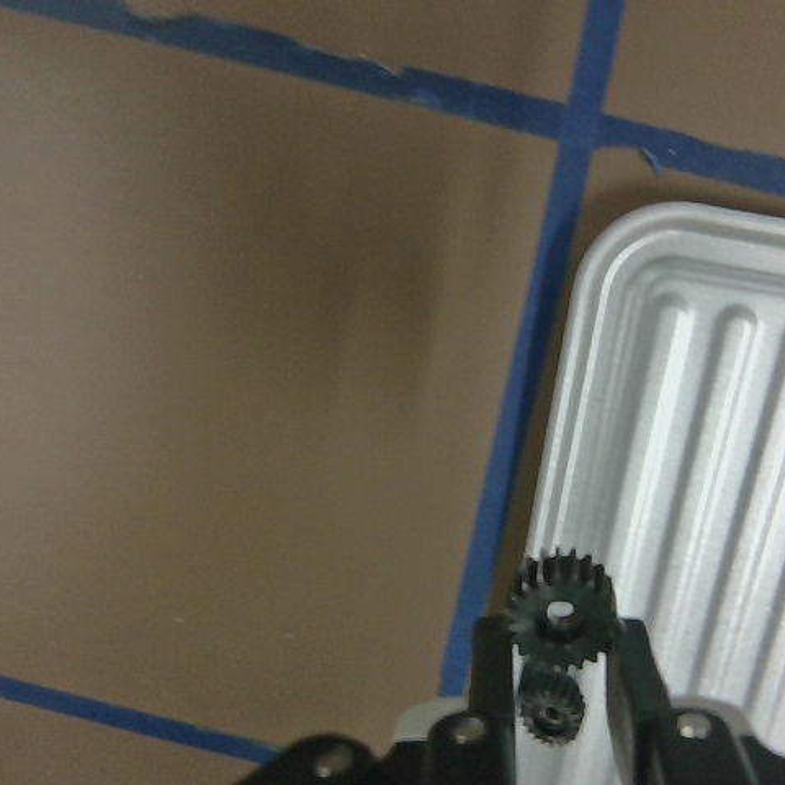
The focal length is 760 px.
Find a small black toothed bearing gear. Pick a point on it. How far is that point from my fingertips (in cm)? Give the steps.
Where the fingertips would meet: at (557, 666), depth: about 16.0 cm
Small black toothed bearing gear: at (561, 614), depth: about 15.1 cm
Ahead = object depth - fingertip depth = 15.1 - 16.0 = -0.9 cm
Right of the fingertips: about 0.0 cm
Down from the fingertips: about -1.4 cm
Distance = sqrt(ahead^2 + right^2 + down^2) = sqrt((-0.9)^2 + 0.0^2 + (-1.4)^2) = 1.7 cm
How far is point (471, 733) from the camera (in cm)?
11.3
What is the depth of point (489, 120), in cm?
22.8
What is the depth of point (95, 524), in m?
0.278
